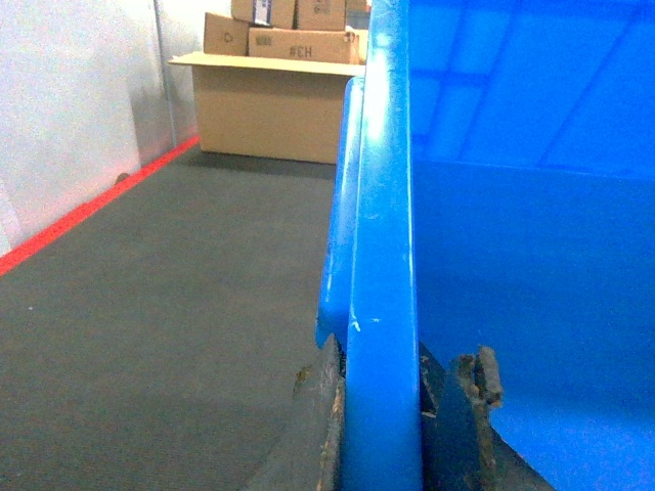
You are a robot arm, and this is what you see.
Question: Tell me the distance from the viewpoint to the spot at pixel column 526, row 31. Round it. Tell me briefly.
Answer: The distance between the lens and the spot at pixel column 526, row 31 is 9 in.

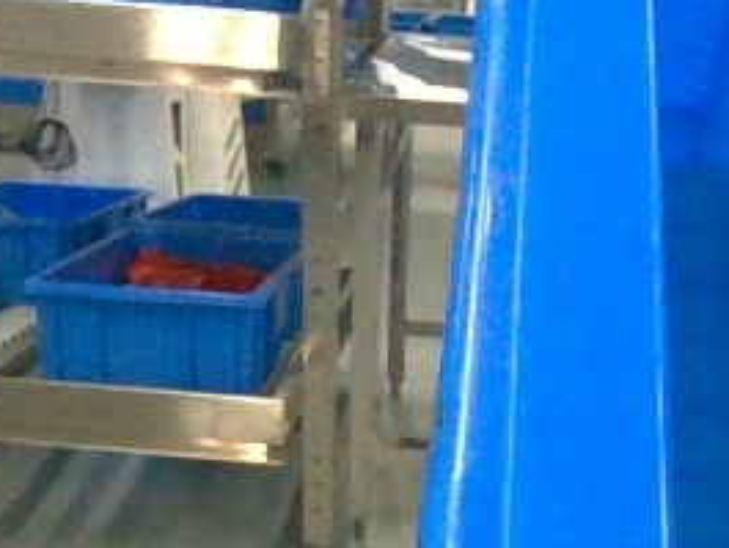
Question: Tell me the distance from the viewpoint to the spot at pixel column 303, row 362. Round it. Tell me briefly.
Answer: The distance between the lens and the spot at pixel column 303, row 362 is 71 in.

